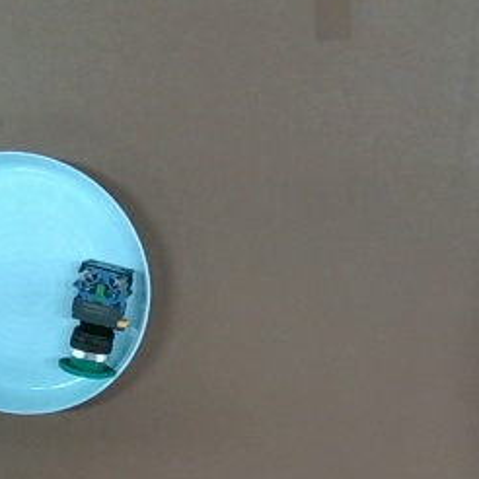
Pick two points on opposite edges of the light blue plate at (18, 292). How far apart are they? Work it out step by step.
True span: about 18.3 cm
Opposite edges: (18, 152), (18, 411)
Span in pixels = 411 - 152 = 259 px
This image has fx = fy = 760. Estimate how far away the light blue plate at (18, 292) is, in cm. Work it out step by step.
Distance = focal length * true span / span in pixels = 760 * 18.3 / 259 = 53.7 cm
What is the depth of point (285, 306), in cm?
54.0
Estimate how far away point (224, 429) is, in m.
0.56
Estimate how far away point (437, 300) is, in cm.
53.6
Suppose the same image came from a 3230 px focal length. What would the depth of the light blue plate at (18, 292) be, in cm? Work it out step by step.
Distance = focal length * true span / span in pixels = 3230 * 18.3 / 259 = 228.2 cm
